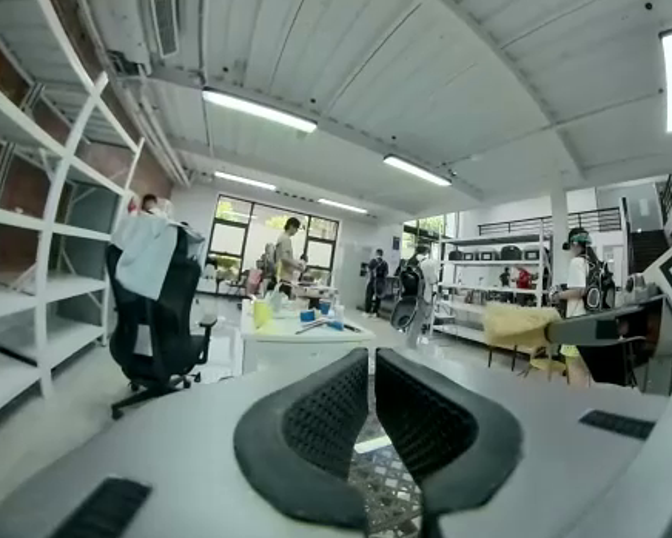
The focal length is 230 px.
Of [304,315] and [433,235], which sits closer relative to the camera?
[304,315]

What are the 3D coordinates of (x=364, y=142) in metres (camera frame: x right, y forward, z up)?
(0.351, 2.781, 1.676)

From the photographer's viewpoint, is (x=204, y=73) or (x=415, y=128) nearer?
(x=204, y=73)

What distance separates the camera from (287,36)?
4.610 feet

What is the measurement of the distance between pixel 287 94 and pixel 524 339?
9.761ft

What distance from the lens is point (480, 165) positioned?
291.6cm

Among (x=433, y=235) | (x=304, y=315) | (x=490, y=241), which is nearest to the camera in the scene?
(x=304, y=315)

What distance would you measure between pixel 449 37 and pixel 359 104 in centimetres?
123.6

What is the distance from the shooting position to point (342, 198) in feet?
16.752

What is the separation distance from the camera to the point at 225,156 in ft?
12.395

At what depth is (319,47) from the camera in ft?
4.928

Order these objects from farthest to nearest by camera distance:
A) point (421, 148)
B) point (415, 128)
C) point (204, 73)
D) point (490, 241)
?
point (490, 241)
point (421, 148)
point (415, 128)
point (204, 73)

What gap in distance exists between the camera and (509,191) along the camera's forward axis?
3345 millimetres

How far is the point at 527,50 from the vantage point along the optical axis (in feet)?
3.125

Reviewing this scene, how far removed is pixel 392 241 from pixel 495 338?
5.744 metres

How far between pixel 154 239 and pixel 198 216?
187.90 inches

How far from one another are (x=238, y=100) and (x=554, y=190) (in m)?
4.489

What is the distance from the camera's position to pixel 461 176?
342.5 centimetres

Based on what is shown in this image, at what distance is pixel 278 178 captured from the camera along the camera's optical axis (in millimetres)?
4479

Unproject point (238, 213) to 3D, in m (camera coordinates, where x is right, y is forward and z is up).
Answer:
(-2.386, 5.385, 1.285)

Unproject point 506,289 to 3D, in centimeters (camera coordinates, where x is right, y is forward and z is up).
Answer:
(256.8, 301.3, -38.2)

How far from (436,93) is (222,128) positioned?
3101 mm

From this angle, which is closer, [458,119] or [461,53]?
[461,53]
